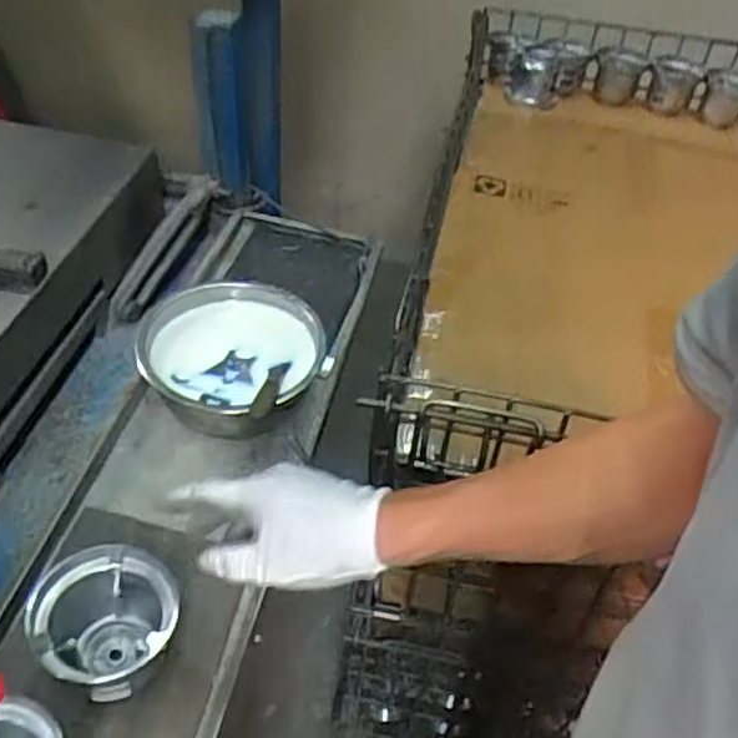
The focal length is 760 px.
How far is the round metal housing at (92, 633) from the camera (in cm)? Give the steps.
Edge pixels: (102, 543), (101, 703)
Actual span ≈ 11.0 cm
Span in pixels = √((102 − 101)² + (703 − 543)²) = 160 px
Depth = focal length × actual span / span in pixels = 760 × 11.0 / 160 = 52.2 cm
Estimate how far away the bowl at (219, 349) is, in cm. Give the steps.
Edge pixels: (134, 359), (326, 359)
Actual span ≈ 18.3 cm
Span in pixels = 326 − 134 = 192 px
Depth = focal length × actual span / span in pixels = 760 × 18.3 / 192 = 72.4 cm
